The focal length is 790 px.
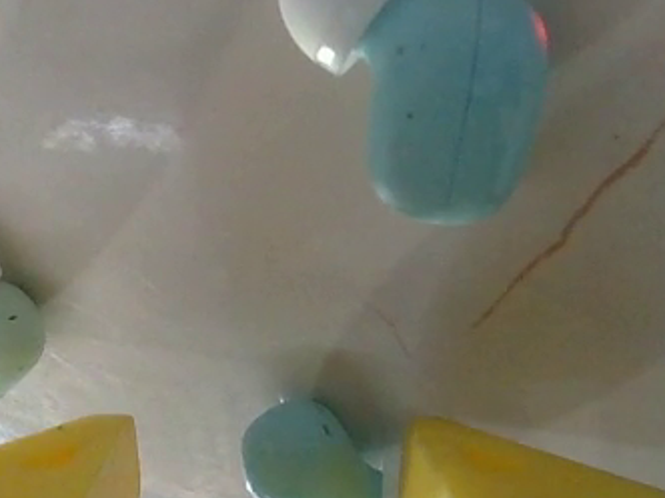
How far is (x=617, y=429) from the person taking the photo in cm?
9.7

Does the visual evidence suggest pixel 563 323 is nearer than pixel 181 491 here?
Yes

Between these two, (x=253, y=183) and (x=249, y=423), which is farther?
(x=249, y=423)

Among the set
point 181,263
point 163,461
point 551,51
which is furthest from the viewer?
point 163,461

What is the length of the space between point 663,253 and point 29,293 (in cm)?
7.8

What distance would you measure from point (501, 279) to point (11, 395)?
7.9cm

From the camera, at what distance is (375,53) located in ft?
0.205

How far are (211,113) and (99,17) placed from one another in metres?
0.015

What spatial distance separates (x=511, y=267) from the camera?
0.283 feet

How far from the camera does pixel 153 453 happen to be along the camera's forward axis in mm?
122

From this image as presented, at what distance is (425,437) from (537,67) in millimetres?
43

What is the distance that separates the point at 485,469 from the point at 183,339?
0.141ft

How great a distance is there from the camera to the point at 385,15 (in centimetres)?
6.2

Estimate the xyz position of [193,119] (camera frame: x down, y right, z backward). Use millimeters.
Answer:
(-14, -15, -83)

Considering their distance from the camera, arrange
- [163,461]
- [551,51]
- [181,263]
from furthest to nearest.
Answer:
[163,461], [181,263], [551,51]

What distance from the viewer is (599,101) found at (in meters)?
0.073

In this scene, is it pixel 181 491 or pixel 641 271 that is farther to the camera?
pixel 181 491

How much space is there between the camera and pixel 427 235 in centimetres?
8.6

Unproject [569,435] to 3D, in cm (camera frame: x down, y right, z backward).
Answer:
(2.2, 2.8, -9.9)

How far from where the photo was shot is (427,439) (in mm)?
87

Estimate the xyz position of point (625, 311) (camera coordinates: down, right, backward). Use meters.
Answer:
(0.006, 0.031, -0.086)

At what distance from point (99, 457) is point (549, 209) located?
51mm

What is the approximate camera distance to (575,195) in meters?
0.079
